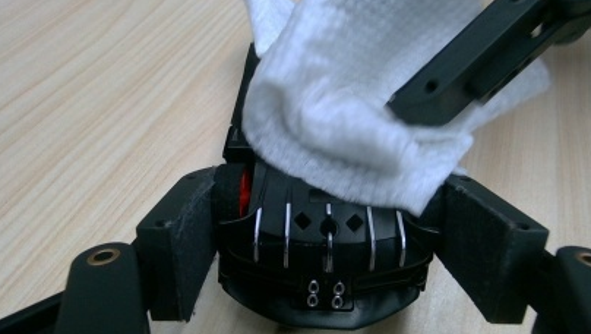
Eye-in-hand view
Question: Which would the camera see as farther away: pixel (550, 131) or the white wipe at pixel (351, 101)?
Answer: My answer is pixel (550, 131).

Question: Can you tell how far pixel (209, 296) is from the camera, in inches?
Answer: Close to 4.5 in.

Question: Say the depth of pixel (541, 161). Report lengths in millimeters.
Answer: I'd say 144 mm.

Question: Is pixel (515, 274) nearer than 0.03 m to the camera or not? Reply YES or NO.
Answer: NO.

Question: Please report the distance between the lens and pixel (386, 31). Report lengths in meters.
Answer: Its depth is about 0.100 m.

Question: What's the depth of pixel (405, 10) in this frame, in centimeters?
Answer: 9.9 cm.

